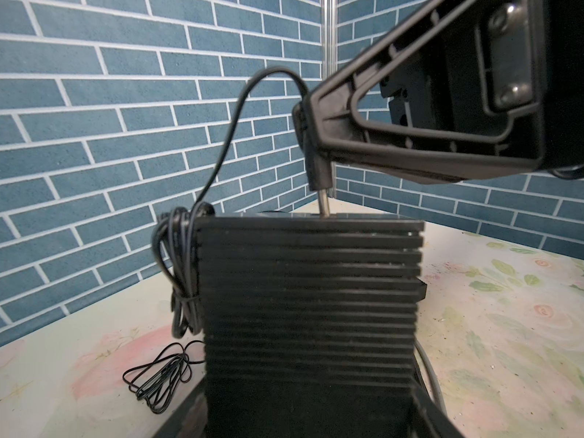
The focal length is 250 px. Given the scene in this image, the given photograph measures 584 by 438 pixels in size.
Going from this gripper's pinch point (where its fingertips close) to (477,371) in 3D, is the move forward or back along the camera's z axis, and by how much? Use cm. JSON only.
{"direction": "forward", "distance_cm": 19.0}

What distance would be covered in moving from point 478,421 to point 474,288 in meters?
0.23

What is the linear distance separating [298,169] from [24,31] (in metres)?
0.58

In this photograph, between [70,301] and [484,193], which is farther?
[484,193]

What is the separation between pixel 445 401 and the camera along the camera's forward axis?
254 mm

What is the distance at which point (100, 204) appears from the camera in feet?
1.53

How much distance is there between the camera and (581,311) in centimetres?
34.5

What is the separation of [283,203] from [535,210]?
0.64 meters

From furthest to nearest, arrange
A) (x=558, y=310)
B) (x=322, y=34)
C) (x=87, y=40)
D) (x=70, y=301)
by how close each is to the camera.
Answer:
1. (x=322, y=34)
2. (x=70, y=301)
3. (x=87, y=40)
4. (x=558, y=310)

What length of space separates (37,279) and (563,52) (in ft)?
2.09

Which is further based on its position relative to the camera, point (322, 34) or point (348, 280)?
point (322, 34)

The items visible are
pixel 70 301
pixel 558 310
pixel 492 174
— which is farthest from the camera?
pixel 70 301

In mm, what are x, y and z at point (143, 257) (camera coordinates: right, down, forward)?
(-315, 78, 536)

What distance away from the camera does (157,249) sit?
0.09 m

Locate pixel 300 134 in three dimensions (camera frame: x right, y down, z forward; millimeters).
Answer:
(3, -25, 82)

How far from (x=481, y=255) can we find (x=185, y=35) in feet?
2.34

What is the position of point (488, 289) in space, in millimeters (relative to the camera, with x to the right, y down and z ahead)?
(343, 115, 402)

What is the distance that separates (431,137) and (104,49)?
540 mm

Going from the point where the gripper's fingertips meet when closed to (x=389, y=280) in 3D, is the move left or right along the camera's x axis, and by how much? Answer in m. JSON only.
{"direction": "right", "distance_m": 0.022}

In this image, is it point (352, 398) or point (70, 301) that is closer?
point (352, 398)

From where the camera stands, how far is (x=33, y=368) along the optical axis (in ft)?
1.14

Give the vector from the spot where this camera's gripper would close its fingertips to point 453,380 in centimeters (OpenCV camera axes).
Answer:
(19.1, 12.3, 18.3)

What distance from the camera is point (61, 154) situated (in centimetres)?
41.9

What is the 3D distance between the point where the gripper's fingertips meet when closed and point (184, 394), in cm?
28.1

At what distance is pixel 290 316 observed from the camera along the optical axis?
0.07m

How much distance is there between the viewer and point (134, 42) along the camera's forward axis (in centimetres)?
45.3

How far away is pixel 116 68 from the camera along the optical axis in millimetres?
444
